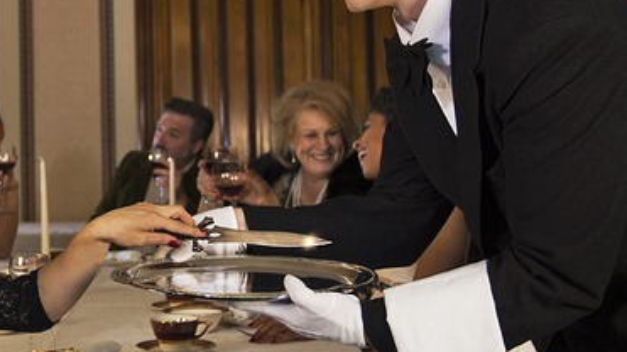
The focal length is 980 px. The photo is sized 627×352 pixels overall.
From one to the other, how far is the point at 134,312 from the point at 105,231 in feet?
2.63

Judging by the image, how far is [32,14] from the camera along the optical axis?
5.86m

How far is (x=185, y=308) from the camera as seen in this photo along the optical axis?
2.26 metres

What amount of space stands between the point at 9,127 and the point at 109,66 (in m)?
0.71

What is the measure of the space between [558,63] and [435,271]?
1.44 m

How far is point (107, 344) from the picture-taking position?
5.77ft

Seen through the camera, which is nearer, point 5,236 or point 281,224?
point 281,224

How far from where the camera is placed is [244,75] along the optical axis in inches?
235

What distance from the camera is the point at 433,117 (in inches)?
53.3

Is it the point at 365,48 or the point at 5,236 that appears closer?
the point at 5,236

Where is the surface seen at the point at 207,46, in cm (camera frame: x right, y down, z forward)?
(-65, -79, 597)

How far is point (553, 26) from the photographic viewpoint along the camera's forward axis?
1.09 metres

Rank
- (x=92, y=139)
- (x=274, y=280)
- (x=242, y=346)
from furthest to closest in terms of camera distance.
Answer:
1. (x=92, y=139)
2. (x=242, y=346)
3. (x=274, y=280)

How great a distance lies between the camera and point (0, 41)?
5871mm

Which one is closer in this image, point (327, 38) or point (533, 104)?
point (533, 104)

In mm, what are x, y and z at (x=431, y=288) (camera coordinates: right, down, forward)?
(122, 117, 1031)

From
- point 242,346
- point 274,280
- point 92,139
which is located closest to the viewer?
point 274,280

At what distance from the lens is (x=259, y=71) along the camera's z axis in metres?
5.96

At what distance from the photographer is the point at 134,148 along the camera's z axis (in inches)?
231

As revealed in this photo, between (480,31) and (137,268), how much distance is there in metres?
0.62

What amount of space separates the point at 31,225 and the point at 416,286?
4.72 meters

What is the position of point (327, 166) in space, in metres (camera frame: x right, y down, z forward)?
(0.05, -0.03, 3.48)

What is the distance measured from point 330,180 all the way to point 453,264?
3.23 ft
